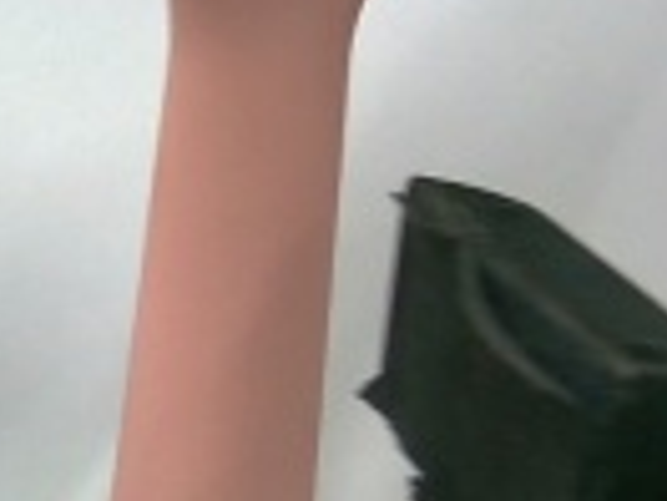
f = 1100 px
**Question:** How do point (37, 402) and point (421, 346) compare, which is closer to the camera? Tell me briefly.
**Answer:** point (421, 346)

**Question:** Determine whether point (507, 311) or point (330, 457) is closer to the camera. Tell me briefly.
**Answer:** point (507, 311)

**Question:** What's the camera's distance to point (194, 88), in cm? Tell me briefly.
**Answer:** The depth is 12.9 cm.

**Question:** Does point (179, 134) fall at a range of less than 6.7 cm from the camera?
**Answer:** No

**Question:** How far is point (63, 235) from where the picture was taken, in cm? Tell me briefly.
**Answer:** I'd estimate 28.0 cm.

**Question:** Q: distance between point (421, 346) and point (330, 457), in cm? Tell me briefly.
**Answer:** Somewhere around 10.9 cm.

